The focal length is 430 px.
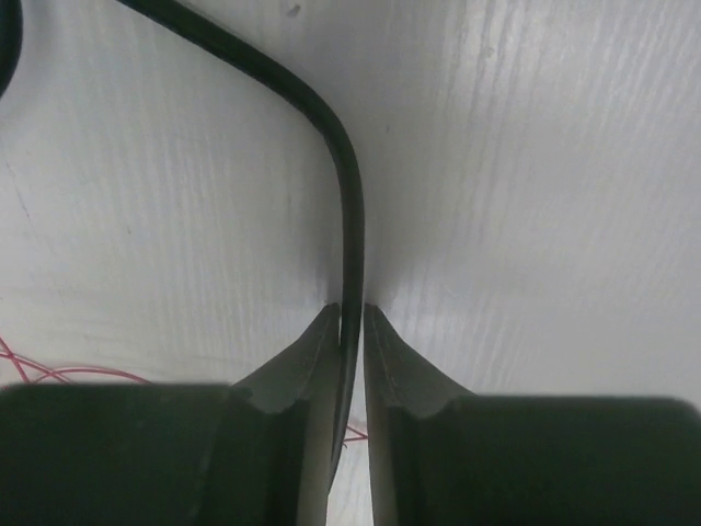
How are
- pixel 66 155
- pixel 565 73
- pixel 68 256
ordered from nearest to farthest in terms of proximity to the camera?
1. pixel 565 73
2. pixel 66 155
3. pixel 68 256

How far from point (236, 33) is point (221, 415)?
0.330ft

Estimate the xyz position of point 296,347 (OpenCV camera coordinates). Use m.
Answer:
(-0.013, 0.019, 0.103)

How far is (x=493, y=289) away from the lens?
140 mm

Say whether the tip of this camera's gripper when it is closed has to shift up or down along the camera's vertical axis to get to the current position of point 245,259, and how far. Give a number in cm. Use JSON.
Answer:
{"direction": "up", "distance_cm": 2.1}

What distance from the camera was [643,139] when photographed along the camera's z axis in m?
0.111

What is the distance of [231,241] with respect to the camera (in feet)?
0.449

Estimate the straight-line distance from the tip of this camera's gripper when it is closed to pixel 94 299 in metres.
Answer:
0.093

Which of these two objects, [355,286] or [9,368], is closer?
[355,286]

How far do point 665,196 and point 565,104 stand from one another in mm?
42

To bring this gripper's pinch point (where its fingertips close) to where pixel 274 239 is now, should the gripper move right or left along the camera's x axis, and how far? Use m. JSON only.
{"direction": "left", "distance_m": 0.023}

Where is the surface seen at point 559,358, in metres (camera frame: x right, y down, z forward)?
(0.076, 0.033, 0.155)

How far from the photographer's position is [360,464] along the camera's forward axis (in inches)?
7.94

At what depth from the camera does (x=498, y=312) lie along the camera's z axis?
145mm

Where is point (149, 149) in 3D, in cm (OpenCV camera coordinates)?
(-5.8, -3.4, 12.2)

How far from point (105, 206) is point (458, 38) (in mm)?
113

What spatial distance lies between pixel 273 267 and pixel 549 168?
0.289ft

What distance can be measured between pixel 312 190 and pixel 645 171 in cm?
9.2

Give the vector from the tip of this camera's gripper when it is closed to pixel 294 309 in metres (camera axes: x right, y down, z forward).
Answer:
(-0.019, -0.003, 0.001)

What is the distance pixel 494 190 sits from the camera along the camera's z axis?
0.397 ft

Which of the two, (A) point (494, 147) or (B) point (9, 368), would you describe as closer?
(A) point (494, 147)

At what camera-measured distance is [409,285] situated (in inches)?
5.57

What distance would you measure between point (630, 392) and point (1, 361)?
25.4 cm

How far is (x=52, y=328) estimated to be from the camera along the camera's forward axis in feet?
0.541

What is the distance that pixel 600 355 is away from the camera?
153mm

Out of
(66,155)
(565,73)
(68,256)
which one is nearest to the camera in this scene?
(565,73)
